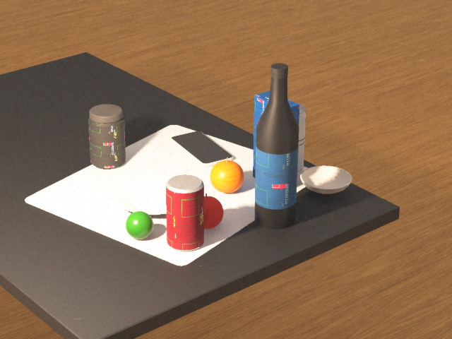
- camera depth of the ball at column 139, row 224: 1.95 metres
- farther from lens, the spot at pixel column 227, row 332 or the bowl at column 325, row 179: the spot at pixel column 227, row 332
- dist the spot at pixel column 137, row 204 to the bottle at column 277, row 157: 0.30 metres
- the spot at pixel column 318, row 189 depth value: 2.12 metres
